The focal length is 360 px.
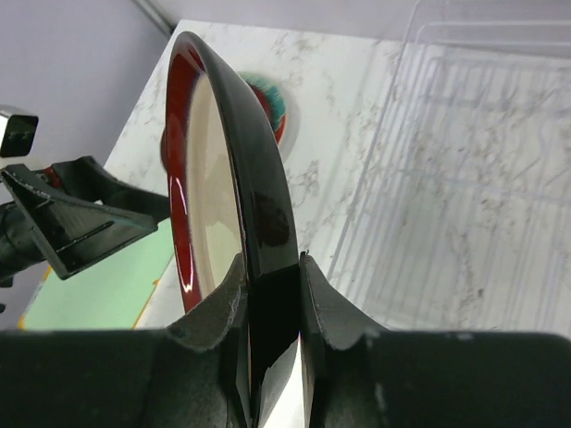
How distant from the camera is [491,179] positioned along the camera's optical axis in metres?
0.45

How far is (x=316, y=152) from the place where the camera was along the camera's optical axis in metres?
0.55

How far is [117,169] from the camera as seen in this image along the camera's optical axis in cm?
71.0

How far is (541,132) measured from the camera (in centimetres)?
44.0

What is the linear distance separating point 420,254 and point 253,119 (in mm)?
387

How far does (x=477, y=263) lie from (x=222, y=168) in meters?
0.35

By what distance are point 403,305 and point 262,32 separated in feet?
1.75

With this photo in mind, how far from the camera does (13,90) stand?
604 millimetres

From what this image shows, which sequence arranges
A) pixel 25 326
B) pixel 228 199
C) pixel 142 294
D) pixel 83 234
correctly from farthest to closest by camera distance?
1. pixel 25 326
2. pixel 142 294
3. pixel 83 234
4. pixel 228 199

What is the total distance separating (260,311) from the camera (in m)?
0.11

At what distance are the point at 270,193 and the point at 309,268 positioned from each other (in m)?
0.03

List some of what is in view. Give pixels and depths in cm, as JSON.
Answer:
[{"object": "teal plate", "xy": [274, 110], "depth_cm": 56.7}]

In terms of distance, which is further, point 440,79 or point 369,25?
point 369,25

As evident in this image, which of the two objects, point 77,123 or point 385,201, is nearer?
point 385,201

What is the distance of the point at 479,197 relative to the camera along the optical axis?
1.466ft

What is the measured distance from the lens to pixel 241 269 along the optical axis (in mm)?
120

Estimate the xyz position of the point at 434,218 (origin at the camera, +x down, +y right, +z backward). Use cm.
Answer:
(0.6, 18.9, -46.0)

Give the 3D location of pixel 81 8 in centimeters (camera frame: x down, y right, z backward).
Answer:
(-37.5, -37.2, -65.0)
